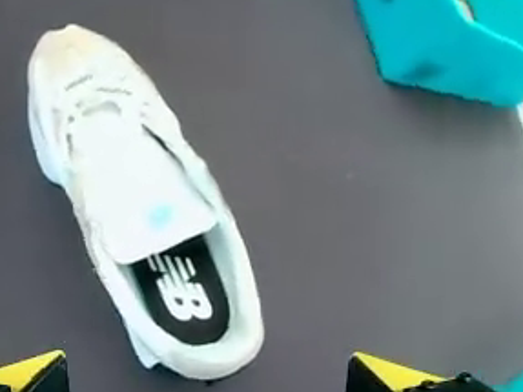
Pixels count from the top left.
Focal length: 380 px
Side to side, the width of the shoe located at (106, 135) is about 3.3 inches.
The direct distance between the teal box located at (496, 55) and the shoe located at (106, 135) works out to 16.6 inches.
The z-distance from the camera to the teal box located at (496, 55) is 12.4 inches.
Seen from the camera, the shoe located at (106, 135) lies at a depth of 9.2 inches.
